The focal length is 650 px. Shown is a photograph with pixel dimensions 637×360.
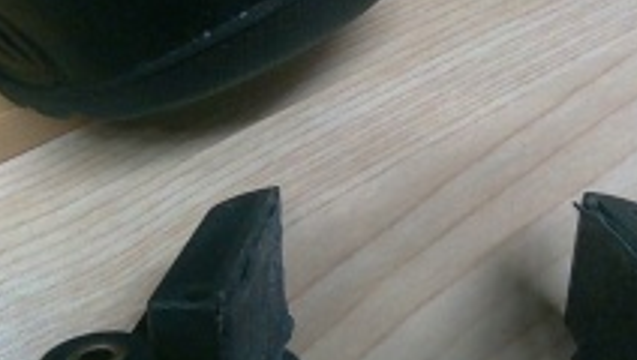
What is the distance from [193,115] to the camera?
0.435ft

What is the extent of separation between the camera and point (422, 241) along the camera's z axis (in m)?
0.114

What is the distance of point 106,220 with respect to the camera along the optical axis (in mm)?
120

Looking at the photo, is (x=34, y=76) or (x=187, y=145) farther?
(x=187, y=145)

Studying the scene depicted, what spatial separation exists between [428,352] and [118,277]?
54 mm

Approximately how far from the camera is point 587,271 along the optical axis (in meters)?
0.084

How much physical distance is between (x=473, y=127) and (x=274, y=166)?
3.9 centimetres

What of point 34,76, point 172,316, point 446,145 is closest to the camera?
point 172,316

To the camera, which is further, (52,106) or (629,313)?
(52,106)

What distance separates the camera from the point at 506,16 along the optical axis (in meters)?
0.143

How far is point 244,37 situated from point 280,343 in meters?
0.048

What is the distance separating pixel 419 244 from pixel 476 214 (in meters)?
0.012

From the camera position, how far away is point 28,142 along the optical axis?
12.8 centimetres

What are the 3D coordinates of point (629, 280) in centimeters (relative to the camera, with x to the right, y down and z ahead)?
(3.7, 1.2, 7.4)

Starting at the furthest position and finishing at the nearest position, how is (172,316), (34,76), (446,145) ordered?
(446,145), (34,76), (172,316)

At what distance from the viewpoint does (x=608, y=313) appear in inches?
3.11

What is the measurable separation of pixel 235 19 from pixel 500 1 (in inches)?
2.89

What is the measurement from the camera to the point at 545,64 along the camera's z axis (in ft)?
0.444

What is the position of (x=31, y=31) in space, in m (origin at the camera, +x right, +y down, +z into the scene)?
(-0.041, -0.021, 0.098)

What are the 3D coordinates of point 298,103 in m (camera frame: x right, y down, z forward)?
(-0.004, -0.015, 0.133)

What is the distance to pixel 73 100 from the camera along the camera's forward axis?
10.4 cm

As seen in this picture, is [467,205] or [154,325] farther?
[467,205]
